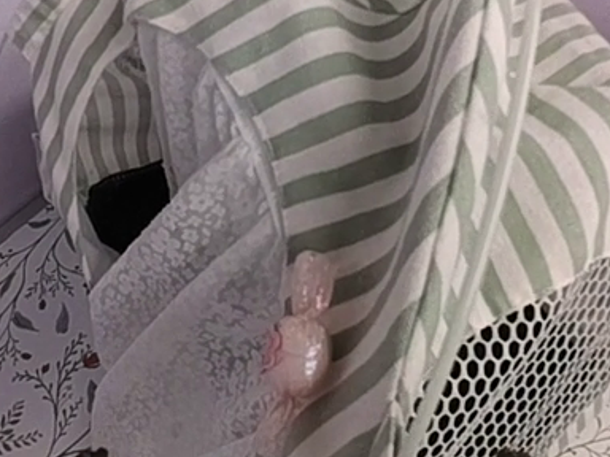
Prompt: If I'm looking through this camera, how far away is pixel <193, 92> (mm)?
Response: I'd estimate 181 mm.

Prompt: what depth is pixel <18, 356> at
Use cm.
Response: About 41.7 cm.

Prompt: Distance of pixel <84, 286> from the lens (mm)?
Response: 454 mm or so.

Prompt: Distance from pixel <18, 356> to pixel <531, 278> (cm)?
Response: Around 42.2 cm, point to point.

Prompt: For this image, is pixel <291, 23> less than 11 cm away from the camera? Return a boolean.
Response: false

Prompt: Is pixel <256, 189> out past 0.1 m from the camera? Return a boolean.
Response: true

